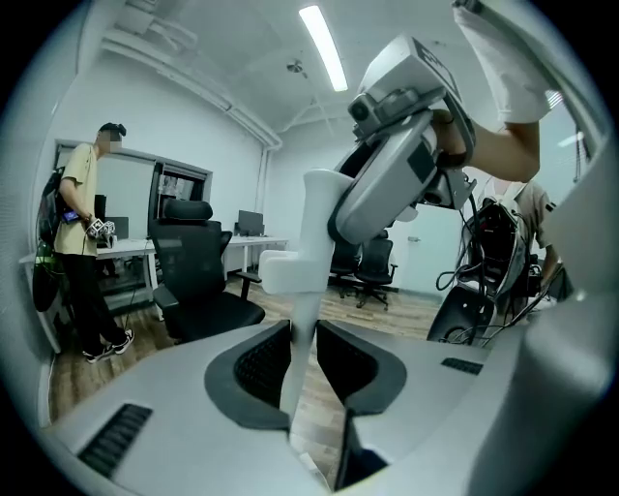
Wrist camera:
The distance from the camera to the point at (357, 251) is 2.53 meters.
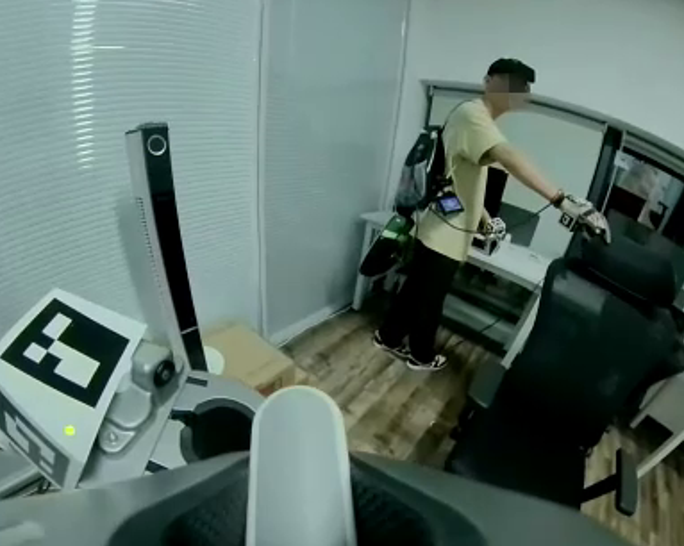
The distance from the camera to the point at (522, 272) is 1.43 meters.
